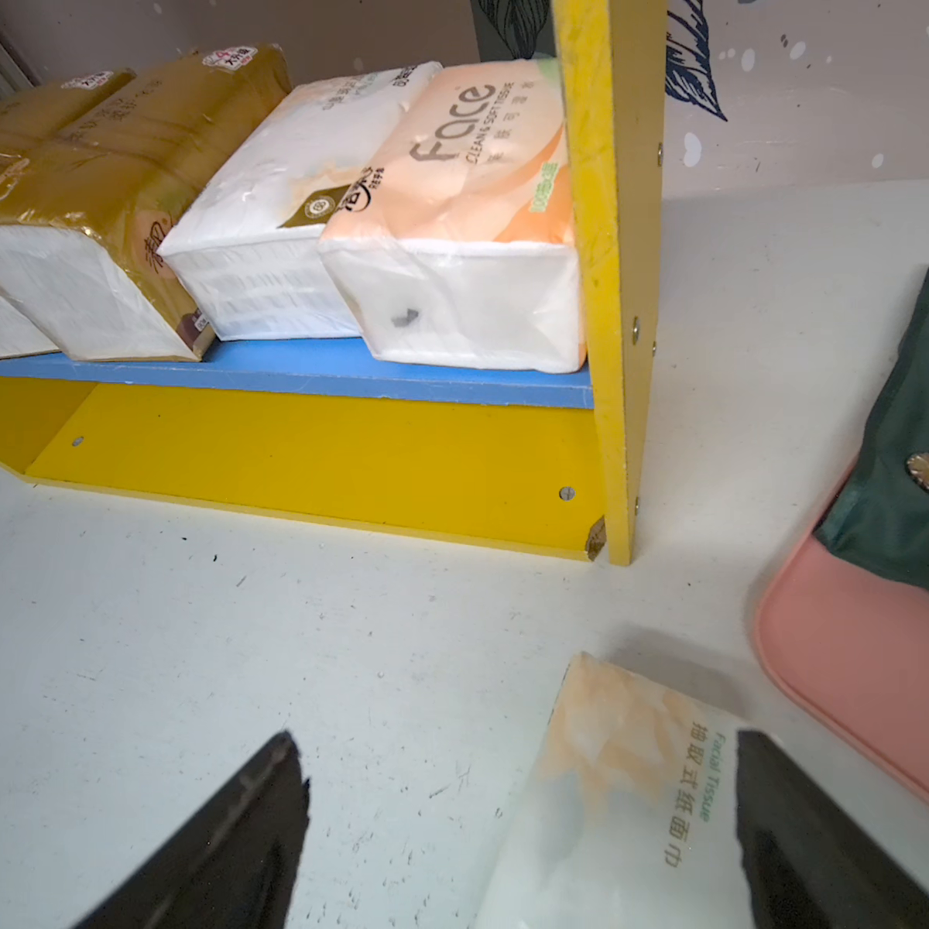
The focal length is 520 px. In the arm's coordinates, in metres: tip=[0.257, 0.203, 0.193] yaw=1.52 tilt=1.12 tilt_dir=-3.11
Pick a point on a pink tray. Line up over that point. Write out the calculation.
Pink tray: pixel (853, 644)
Going straight down, the gripper lands at: (573, 823)
Error right in the image ≈ 0.138 m
Error up in the image ≈ 0.071 m
Image right, in the arm's axes = (cos(yaw), sin(yaw)) = (cos(1.52), sin(1.52)) = (0.051, 0.999)
Image up, in the arm's axes = (-sin(yaw), cos(yaw)) = (-0.999, 0.051)
Move = error right × image right + error up × image up = 0.138 × (0.051, 0.999) + 0.071 × (-0.999, 0.051) = (-0.064, 0.141) m
Goal = tip + move = (0.257, 0.203) + (-0.064, 0.141) = (0.193, 0.344) m
Length of the move = √((-0.064)² + 0.141²) = 0.155 m
Lined up already (within 0.02 m)? 0.155 ≥ 0.02, so no
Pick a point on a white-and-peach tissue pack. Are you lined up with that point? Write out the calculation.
White-and-peach tissue pack: pixel (621, 803)
Going straight down, the gripper lands at: (573, 823)
Error right in the image ≈ 0.018 m
Error up in the image ≈ 0.006 m
Image right, in the arm's axes = (cos(yaw), sin(yaw)) = (cos(1.52), sin(1.52)) = (0.051, 0.999)
Image up, in the arm's axes = (-sin(yaw), cos(yaw)) = (-0.999, 0.051)
Move = error right × image right + error up × image up = 0.018 × (0.051, 0.999) + 0.006 × (-0.999, 0.051) = (-0.005, 0.018) m
Goal = tip + move = (0.257, 0.203) + (-0.005, 0.018) = (0.252, 0.221) m
Length of the move = √((-0.005)² + 0.018²) = 0.019 m
Lined up (within 0.02 m)? 0.019 < 0.02, so yes
